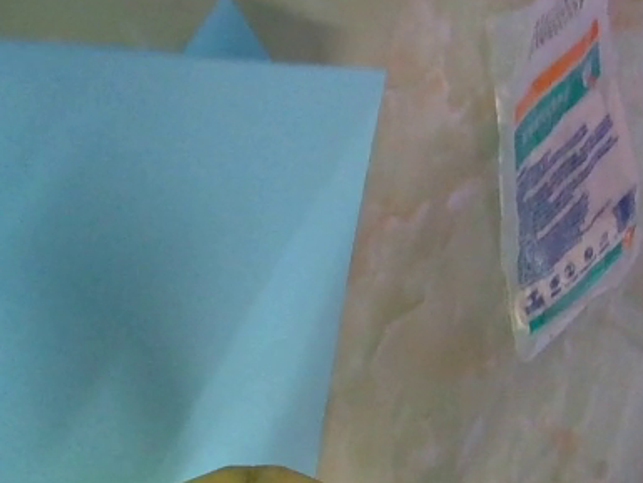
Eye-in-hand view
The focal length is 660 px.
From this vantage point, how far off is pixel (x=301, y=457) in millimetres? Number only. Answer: 149
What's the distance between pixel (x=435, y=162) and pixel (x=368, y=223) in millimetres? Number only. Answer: 33
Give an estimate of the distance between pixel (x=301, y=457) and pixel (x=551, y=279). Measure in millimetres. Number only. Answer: 132
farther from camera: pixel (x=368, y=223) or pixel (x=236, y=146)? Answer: pixel (x=368, y=223)
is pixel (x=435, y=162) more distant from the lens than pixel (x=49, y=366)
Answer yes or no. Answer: yes
